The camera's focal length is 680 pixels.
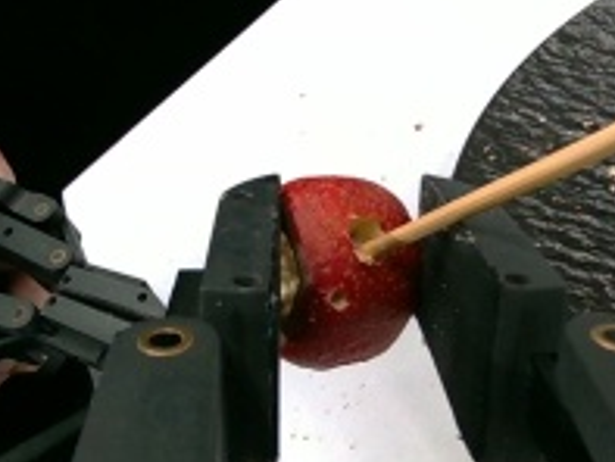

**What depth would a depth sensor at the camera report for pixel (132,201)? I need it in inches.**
18.7 in.

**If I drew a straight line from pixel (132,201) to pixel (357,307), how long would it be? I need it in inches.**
15.9 in.

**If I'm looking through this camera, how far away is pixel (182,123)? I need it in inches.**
19.9 in.

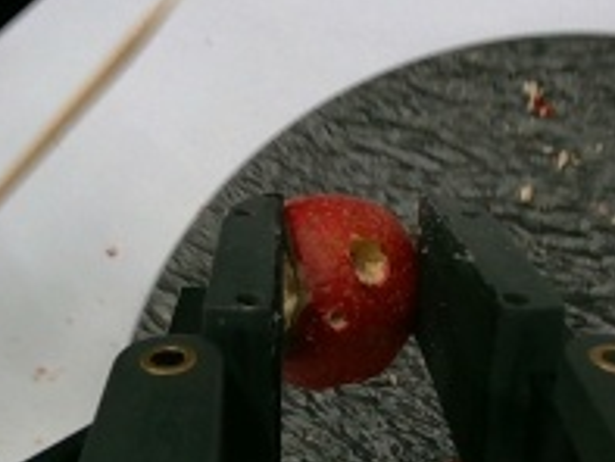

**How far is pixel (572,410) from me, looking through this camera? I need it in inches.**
2.6 in.

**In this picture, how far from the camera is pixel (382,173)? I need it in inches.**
8.6 in.

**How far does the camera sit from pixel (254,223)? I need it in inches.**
3.7 in.

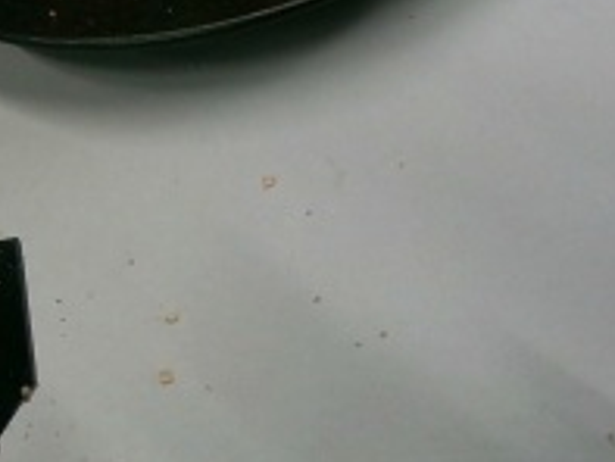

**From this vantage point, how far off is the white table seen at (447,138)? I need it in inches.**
6.3 in.

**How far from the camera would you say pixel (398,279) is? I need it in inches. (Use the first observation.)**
3.8 in.

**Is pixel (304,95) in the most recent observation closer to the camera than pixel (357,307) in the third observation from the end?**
No.

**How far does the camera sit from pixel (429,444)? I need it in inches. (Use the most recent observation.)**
4.9 in.

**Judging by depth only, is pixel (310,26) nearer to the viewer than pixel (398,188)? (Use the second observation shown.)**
No.

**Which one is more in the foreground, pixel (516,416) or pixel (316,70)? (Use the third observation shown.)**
Pixel (516,416).

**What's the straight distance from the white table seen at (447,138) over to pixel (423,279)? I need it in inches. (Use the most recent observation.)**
1.5 in.

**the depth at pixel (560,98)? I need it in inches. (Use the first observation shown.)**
10.1 in.

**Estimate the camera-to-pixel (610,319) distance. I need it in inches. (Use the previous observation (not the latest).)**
6.6 in.

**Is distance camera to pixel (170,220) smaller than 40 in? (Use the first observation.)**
Yes.

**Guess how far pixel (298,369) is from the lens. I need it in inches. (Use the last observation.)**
5.3 in.

